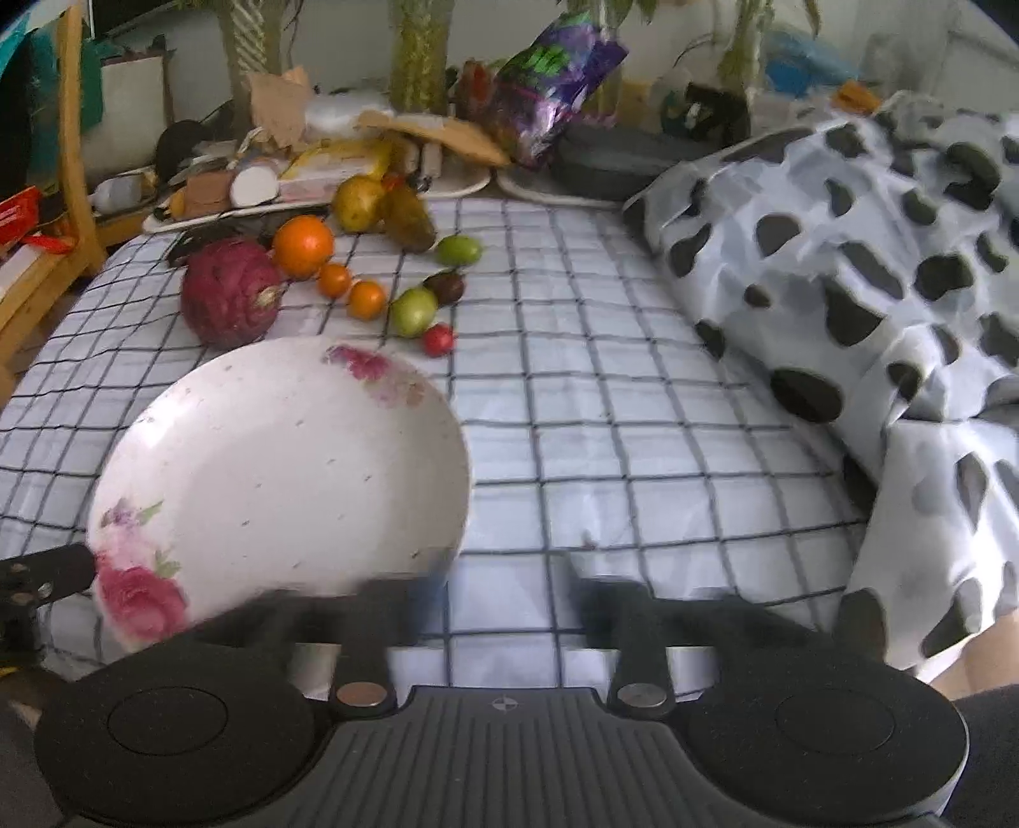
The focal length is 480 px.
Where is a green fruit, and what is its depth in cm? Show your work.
Position in the image: (412, 314)
Endpoints: (395, 330), (433, 295)
Span in the image = √((433 − 395)² + (330 − 295)²) = 52 px
Actual span ≈ 3.4 cm
Depth = focal length × actual span ÷ span in the image = 480 × 3.4 ÷ 52 = 31.4 cm
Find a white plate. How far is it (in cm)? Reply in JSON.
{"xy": [309, 463], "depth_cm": 23.5}
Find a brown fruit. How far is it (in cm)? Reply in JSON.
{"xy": [447, 286], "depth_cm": 32.0}
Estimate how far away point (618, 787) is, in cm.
4.1
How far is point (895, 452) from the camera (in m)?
0.199
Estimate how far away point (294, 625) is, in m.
0.073
